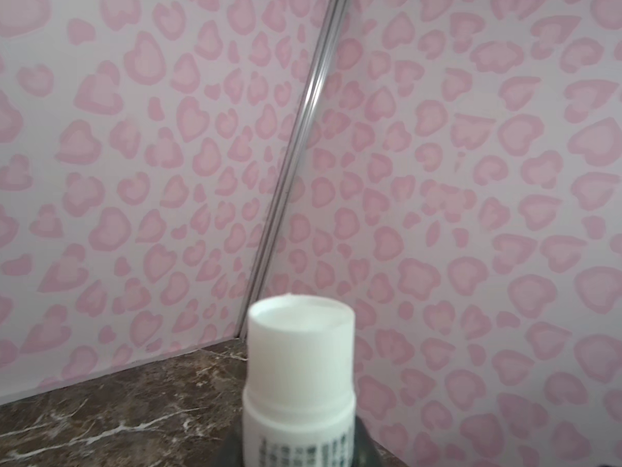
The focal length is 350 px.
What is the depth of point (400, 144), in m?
0.766
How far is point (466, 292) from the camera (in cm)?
68.2
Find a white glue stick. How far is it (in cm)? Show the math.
Pixel: (299, 398)
Edge pixels: (242, 421), (354, 421)
Span in the image = 354 - 242 = 112 px
Real span: about 2.3 cm
Distance from the camera = focal length * real span / span in the image = 350 * 2.3 / 112 = 7.2 cm
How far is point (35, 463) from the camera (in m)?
0.433
